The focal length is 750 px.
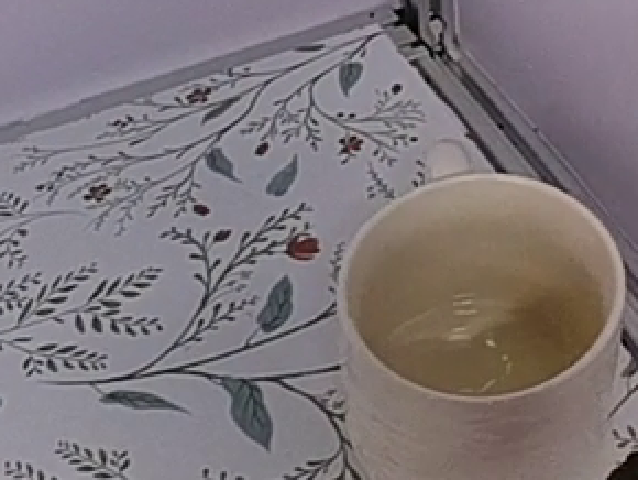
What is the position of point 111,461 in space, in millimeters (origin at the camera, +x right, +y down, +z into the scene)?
(-84, 92, 293)

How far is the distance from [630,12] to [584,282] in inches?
5.46

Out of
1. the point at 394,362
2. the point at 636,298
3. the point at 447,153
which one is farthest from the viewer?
the point at 447,153

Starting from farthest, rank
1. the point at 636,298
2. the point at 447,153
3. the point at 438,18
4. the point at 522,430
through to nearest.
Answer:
the point at 438,18 → the point at 447,153 → the point at 636,298 → the point at 522,430

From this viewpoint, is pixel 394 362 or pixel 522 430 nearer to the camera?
pixel 522 430

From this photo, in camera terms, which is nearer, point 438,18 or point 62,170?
point 62,170

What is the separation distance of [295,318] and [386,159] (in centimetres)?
10.7

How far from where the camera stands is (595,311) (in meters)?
0.244

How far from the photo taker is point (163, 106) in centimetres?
44.7

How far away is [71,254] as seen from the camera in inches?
14.75

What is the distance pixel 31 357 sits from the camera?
0.333 meters

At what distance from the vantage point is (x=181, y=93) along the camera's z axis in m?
0.454

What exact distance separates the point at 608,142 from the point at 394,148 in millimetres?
113

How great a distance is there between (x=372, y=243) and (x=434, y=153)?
14.4 cm

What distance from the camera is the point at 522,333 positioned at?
29.8 centimetres

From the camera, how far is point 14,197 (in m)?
0.411

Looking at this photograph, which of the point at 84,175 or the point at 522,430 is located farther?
the point at 84,175

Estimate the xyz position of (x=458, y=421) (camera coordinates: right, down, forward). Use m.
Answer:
(0.039, 0.051, 0.206)

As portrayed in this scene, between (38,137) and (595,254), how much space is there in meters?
0.347

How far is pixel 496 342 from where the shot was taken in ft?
0.989

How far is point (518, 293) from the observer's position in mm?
293

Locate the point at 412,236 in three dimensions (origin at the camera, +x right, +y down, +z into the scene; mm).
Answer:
(33, -1, 265)

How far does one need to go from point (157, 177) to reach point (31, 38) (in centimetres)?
13.1
